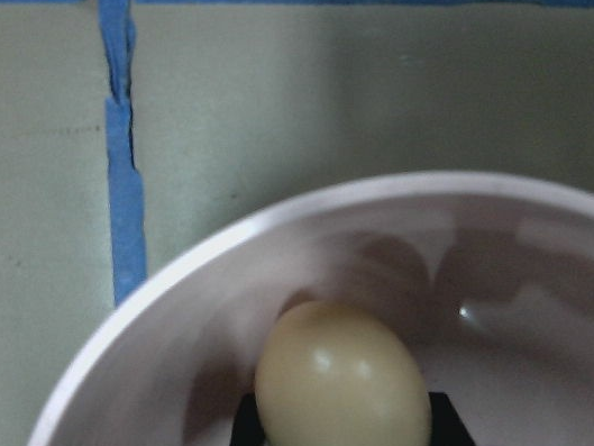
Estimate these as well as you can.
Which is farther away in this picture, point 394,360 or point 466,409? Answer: point 466,409
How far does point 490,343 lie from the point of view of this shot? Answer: 15.1 cm
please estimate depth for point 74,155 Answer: 15.0 cm
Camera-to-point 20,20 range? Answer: 14.5 cm
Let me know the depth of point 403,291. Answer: 15.0 cm
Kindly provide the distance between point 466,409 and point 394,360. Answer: 4.7 cm
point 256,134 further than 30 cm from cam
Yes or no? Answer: no
